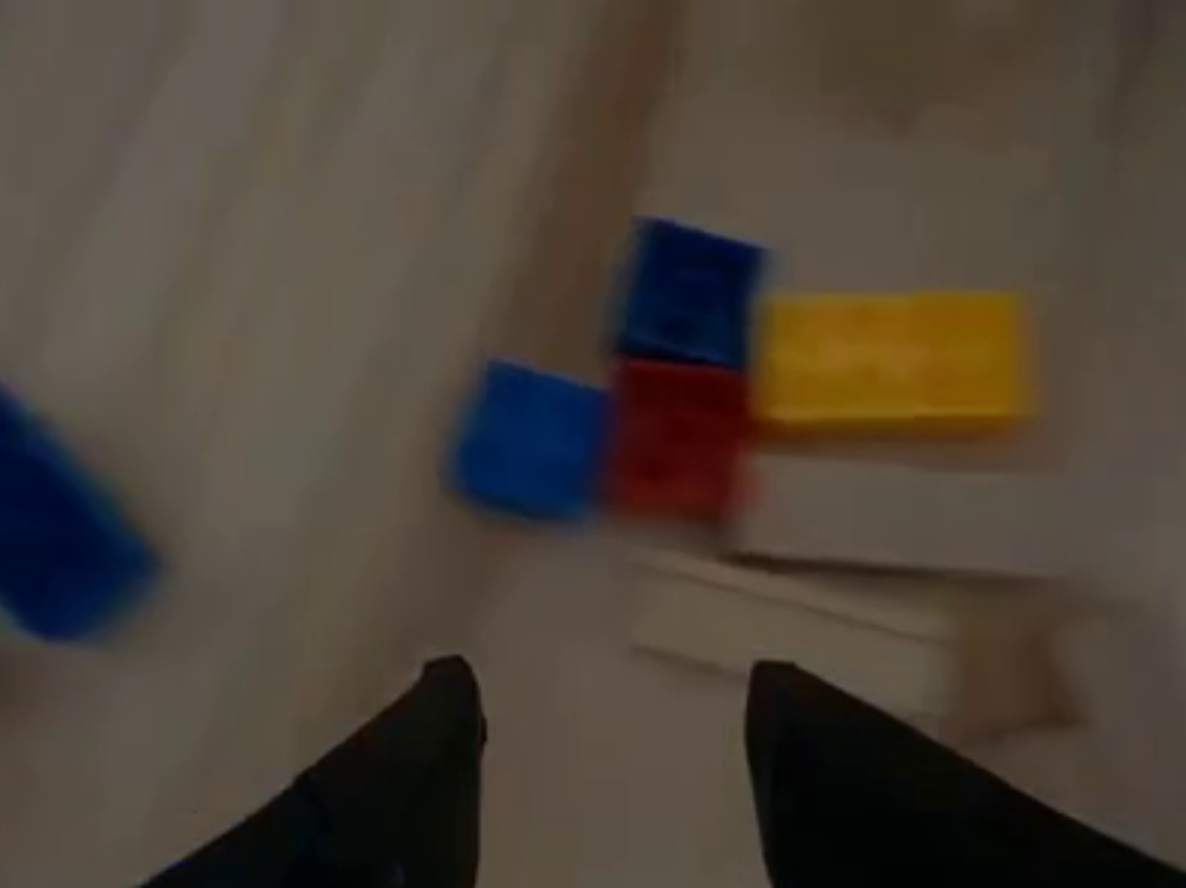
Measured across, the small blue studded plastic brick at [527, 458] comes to 3.3 centimetres.
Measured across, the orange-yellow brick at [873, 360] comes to 3.3 centimetres.
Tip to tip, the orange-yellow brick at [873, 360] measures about 6.5 centimetres.
